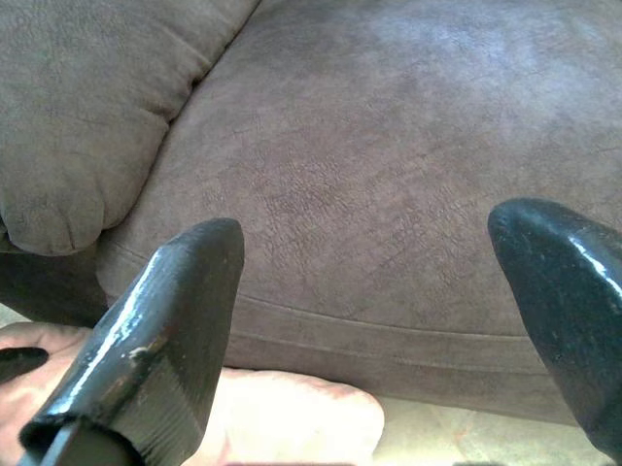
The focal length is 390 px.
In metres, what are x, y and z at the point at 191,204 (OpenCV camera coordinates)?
(-0.091, -0.017, 0.297)

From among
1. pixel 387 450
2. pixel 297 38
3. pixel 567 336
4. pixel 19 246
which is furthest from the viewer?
pixel 387 450

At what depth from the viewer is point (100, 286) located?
1.061 feet

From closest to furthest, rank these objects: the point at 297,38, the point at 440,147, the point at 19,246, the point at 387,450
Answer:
the point at 19,246
the point at 440,147
the point at 297,38
the point at 387,450

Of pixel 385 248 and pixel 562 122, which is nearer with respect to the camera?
pixel 385 248

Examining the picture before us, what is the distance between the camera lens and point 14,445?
1.142 ft

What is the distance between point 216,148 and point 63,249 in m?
0.132

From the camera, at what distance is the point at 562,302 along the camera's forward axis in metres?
0.075

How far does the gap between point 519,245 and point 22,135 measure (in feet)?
0.875

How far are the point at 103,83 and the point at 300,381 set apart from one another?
273mm

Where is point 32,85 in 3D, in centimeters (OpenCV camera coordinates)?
(-17.3, -8.7, 24.0)

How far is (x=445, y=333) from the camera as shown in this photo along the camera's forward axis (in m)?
0.283

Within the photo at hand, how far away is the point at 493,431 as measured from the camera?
571mm

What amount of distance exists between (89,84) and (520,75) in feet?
1.111

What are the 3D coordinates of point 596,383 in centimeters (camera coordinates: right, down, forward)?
(5.0, 2.8, 6.9)

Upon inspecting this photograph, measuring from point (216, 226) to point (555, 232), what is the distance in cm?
7.0

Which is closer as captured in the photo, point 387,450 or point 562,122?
point 562,122

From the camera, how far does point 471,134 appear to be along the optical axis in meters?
0.296

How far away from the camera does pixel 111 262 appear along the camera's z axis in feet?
0.974

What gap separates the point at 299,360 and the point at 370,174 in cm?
16.3

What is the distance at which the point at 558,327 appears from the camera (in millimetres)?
77

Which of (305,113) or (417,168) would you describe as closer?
(417,168)

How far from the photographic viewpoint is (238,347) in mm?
323
